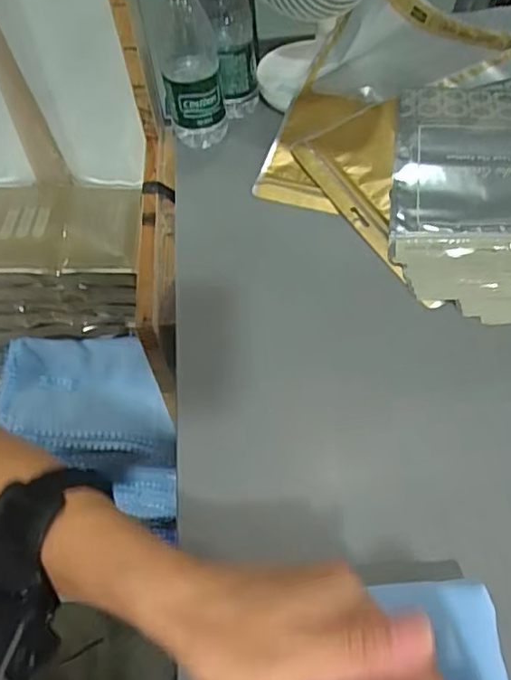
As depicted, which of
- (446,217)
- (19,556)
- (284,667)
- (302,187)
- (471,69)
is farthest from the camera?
(471,69)

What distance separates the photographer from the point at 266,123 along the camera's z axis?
66.8 cm

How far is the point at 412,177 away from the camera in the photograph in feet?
1.865

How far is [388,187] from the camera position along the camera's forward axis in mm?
575

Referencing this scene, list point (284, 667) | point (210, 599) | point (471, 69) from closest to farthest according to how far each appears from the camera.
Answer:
point (284, 667) → point (210, 599) → point (471, 69)

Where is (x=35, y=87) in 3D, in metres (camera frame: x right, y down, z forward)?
(-0.263, -0.306, 0.731)

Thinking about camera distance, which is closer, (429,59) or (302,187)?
(302,187)

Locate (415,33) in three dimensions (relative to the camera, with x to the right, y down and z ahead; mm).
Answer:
(186, -357, 670)

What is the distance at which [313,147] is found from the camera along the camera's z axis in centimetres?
61.2

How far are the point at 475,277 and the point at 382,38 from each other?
1.123 feet

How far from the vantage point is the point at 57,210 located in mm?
751

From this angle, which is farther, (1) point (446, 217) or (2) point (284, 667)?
(1) point (446, 217)

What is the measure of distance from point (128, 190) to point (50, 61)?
16.5cm

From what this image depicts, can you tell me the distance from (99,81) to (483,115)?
424mm

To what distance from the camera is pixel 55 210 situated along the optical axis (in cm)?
75.1

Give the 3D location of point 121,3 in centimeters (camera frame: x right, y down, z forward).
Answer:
(-12.1, -30.7, 54.4)

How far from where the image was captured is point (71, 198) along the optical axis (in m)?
0.752

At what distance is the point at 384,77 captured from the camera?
698mm

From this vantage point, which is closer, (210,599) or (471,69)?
(210,599)

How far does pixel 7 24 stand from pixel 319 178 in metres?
0.378

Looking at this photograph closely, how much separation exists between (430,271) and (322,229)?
4.49 inches

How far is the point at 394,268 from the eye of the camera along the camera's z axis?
1.720 feet

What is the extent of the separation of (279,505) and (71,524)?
6.19 inches
